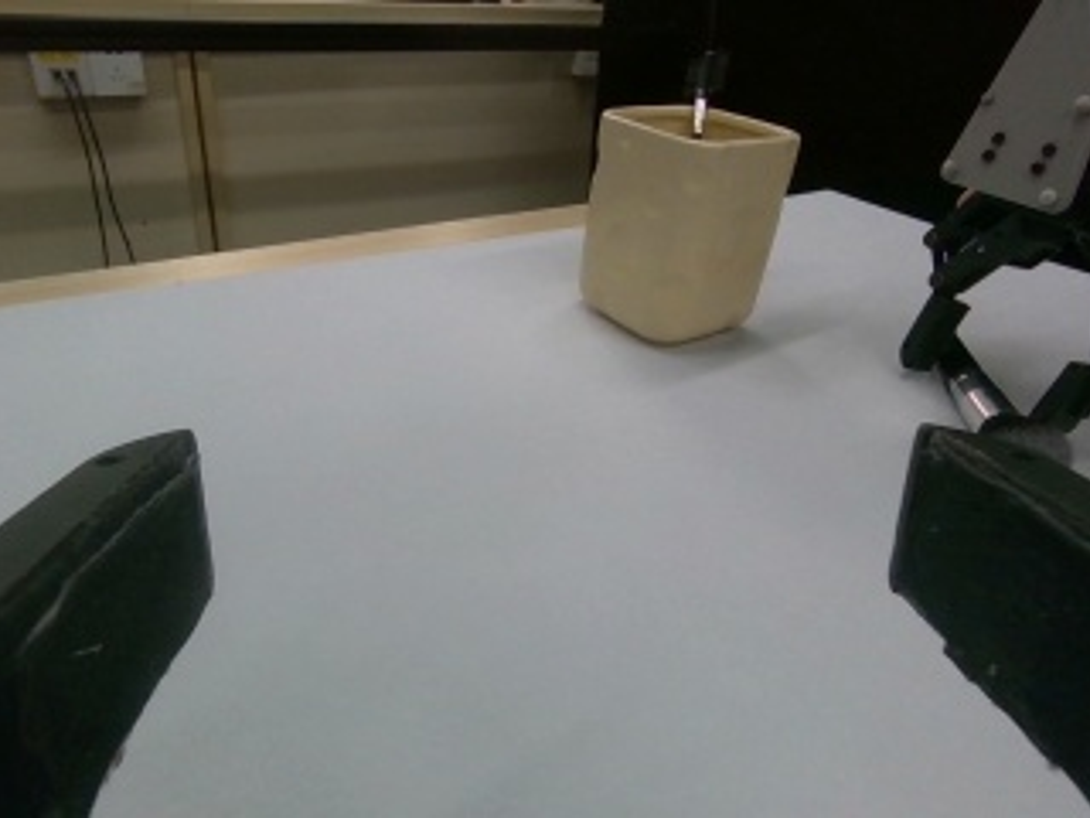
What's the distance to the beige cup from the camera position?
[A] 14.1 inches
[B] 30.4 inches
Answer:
A
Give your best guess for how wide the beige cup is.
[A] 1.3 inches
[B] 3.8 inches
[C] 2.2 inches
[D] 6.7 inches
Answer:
B
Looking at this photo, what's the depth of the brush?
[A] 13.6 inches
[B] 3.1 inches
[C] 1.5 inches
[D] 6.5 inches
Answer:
A
